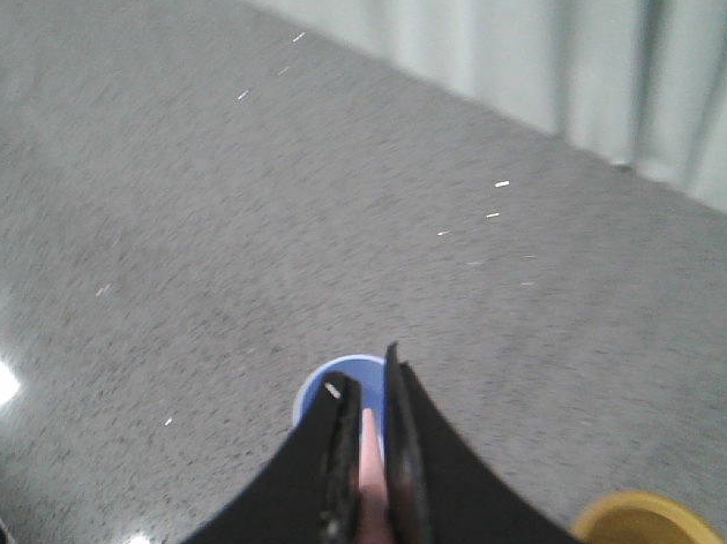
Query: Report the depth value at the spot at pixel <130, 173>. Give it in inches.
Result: 25.4 inches or so.
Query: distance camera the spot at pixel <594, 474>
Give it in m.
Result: 0.429 metres from the camera.
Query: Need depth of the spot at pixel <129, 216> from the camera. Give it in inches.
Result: 23.8 inches from the camera.
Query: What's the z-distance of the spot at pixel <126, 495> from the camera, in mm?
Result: Somewhere near 434 millimetres.
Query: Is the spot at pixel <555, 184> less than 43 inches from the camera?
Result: Yes
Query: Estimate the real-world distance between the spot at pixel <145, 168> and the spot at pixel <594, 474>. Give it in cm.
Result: They're about 54.4 centimetres apart.
